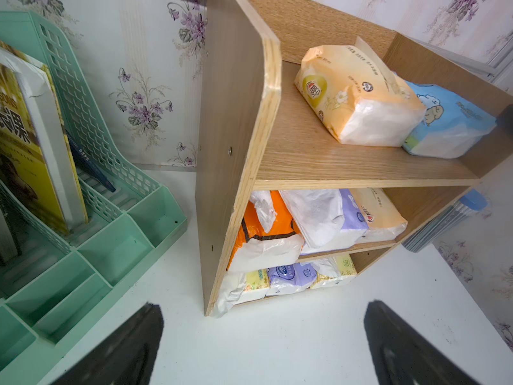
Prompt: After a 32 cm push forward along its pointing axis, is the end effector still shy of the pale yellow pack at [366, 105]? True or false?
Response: false

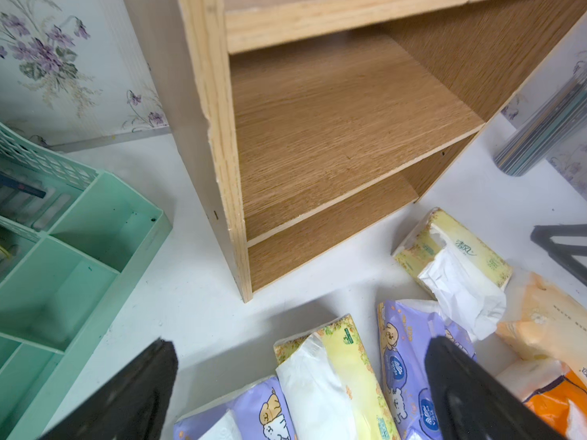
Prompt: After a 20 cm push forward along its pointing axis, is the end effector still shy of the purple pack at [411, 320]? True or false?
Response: false

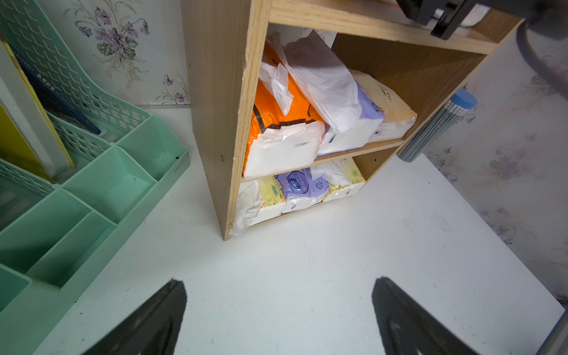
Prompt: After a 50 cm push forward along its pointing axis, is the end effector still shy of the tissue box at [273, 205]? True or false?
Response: false

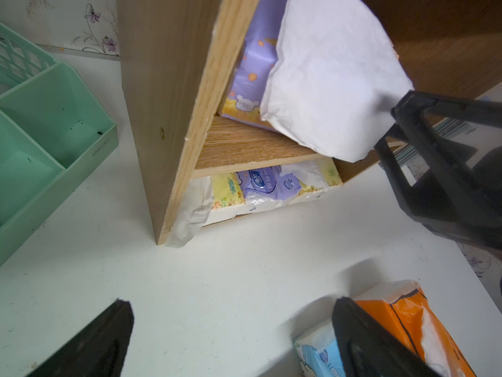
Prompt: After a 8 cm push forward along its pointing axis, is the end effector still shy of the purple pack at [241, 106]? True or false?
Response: true

